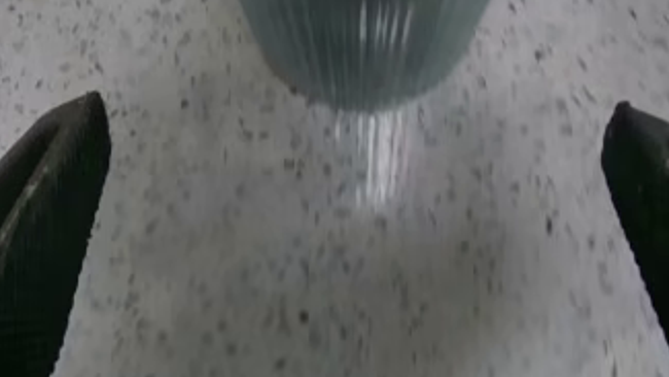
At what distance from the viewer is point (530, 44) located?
0.680 ft

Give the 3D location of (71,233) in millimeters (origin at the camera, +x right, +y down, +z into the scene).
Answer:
(-40, 7, 100)

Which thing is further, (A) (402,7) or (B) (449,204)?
(B) (449,204)

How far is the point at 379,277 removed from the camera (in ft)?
0.624

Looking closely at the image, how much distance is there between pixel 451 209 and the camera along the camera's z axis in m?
0.195

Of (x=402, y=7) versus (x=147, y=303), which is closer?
(x=402, y=7)

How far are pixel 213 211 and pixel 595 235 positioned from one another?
0.110 m

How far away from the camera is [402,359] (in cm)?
18.4

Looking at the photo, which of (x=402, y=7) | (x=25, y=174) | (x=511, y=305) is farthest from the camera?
(x=511, y=305)

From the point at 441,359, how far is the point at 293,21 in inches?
3.88

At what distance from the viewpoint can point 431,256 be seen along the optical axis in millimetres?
191

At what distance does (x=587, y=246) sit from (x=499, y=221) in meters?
0.025

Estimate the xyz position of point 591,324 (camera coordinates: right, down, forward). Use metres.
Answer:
(0.069, 0.036, 0.186)

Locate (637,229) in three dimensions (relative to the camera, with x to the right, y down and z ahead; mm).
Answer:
(49, 7, 112)

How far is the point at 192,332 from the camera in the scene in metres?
0.187

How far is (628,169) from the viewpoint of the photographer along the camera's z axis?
11.4cm

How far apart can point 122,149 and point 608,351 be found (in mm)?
150

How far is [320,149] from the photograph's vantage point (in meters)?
0.200

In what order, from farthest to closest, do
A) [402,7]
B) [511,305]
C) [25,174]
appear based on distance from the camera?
[511,305], [402,7], [25,174]

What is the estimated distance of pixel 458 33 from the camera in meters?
0.166

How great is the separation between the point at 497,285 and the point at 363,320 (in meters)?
0.038

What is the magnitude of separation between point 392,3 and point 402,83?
5.1 centimetres
